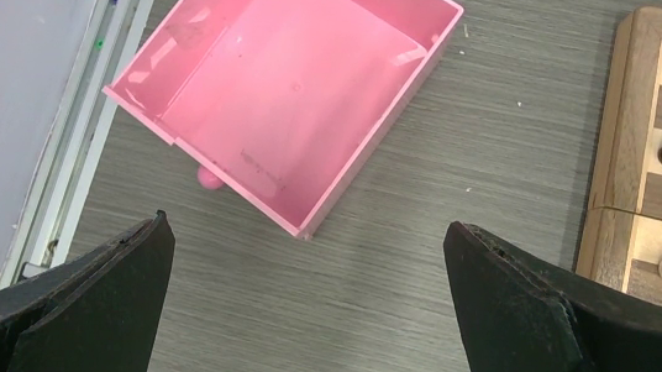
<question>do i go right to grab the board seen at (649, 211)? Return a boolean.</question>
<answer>true</answer>
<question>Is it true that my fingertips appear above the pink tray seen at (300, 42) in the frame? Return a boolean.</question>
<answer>false</answer>
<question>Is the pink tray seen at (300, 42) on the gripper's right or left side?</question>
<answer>left</answer>
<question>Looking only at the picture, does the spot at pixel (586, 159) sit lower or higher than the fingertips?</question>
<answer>higher</answer>
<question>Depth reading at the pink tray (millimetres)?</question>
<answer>361 mm</answer>
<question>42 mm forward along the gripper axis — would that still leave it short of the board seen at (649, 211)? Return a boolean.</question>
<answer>true</answer>
